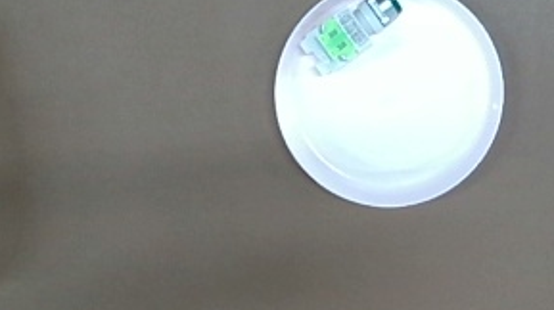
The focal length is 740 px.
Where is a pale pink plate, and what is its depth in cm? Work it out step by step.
Pixel: (405, 115)
Endpoints: (275, 93), (505, 93)
Size in pixels = 505 - 275 = 230 px
True size ~ 18.6 cm
Distance from the camera = focal length * true size / size in pixels = 740 * 18.6 / 230 = 59.8 cm
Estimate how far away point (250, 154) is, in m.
0.628
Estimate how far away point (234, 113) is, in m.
0.623
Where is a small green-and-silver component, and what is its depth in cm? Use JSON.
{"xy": [347, 33], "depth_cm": 58.1}
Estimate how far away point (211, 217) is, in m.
0.638
